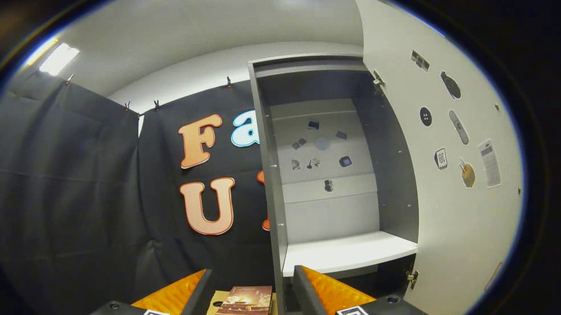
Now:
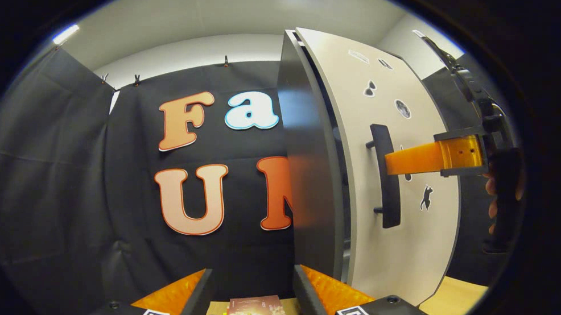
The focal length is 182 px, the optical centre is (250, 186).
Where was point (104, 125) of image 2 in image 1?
[135, 148]
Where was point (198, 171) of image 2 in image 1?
[212, 184]
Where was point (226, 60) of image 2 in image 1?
[228, 81]
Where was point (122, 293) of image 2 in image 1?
[150, 283]
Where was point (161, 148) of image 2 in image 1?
[182, 166]
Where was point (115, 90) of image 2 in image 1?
[140, 114]
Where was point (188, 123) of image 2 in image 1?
[202, 143]
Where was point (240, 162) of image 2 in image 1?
[245, 174]
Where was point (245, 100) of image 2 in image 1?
[247, 119]
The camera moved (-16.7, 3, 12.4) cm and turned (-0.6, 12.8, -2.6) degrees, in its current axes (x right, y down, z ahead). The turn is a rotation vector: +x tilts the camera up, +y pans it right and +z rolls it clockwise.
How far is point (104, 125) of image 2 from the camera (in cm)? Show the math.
In image 1: (135, 148)
Lens distortion: too large to triangulate
Depth by eye: about 64.8 cm
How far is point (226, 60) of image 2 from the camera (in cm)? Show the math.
In image 1: (228, 81)
Lens distortion: too large to triangulate
Depth by eye: about 78.6 cm
